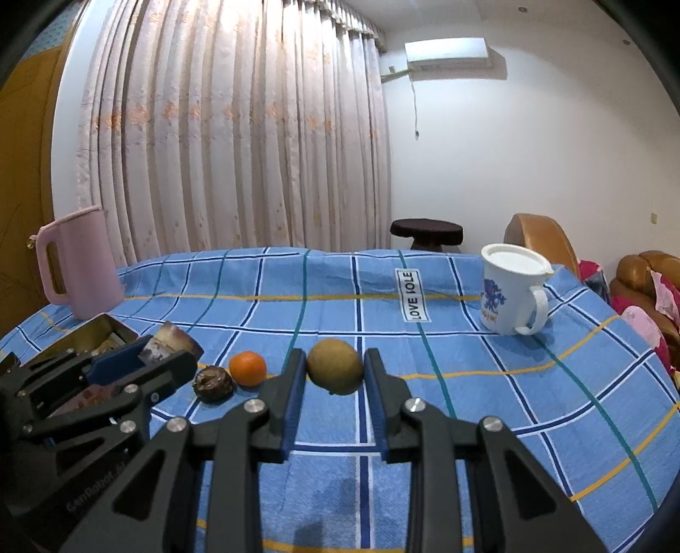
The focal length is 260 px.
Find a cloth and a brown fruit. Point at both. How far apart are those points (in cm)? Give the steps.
Cloth: at (319, 494), depth ≈ 12.9 cm
Brown fruit: at (334, 363), depth ≈ 11.0 cm
Difference across the image ≈ 9.9 cm
Depth difference = 12.9 - 11.0 = 1.9 cm
Total distance = √(difference across the image² + depth difference²) = √(9.9² + 1.9²) = 10.1 cm
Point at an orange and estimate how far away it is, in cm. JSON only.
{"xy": [246, 367], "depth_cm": 21.9}
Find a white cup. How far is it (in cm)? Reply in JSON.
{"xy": [515, 273], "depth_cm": 23.6}
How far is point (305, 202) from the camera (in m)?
1.615
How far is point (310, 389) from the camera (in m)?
0.223
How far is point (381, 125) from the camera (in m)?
2.065
